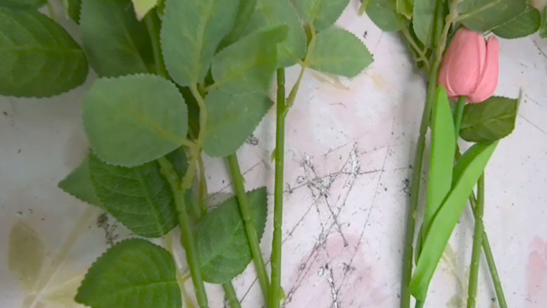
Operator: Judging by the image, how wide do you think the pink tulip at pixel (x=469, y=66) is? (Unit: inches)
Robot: 1.4 in
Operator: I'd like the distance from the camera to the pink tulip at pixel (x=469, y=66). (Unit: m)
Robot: 0.227 m
